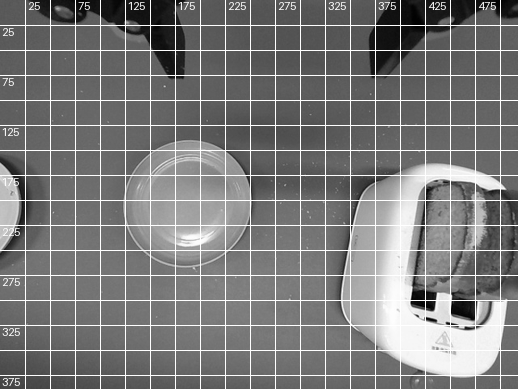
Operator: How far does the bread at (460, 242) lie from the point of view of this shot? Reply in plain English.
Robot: The range from the camera to the bread at (460, 242) is 26.7 cm.
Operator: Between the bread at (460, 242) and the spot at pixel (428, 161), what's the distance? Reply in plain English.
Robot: The spot at pixel (428, 161) lies at a distance from the bread at (460, 242) of about 27.8 cm.
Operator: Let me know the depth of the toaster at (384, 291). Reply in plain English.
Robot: From the look of it, the toaster at (384, 291) is 32.7 cm from the camera.
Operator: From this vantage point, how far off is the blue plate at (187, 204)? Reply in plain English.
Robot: Along the camera's viewing axis, the blue plate at (187, 204) is 50.0 cm out.
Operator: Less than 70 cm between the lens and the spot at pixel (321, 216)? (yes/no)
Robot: yes
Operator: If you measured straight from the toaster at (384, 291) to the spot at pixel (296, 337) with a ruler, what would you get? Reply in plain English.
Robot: The actual distance between the toaster at (384, 291) and the spot at pixel (296, 337) is close to 19.7 cm.
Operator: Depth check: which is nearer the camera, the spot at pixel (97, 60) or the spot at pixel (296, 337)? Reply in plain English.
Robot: Of the spot at pixel (97, 60) and the spot at pixel (296, 337), the lower depth value goes to the spot at pixel (296, 337).
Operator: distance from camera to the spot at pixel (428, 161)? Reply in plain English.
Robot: From where the picture was taken, the spot at pixel (428, 161) is about 50.7 cm away.
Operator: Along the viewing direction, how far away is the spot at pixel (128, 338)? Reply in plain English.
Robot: The estimated depth of the spot at pixel (128, 338) from the camera is 47.6 cm.
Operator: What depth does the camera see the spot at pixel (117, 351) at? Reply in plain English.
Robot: The depth of the spot at pixel (117, 351) is 47.3 cm.
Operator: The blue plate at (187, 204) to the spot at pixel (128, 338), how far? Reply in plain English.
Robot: Going straight from the blue plate at (187, 204) to the spot at pixel (128, 338) covers 22.2 cm.
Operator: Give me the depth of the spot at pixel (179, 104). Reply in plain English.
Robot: The spot at pixel (179, 104) sits 53.8 cm from the camera.
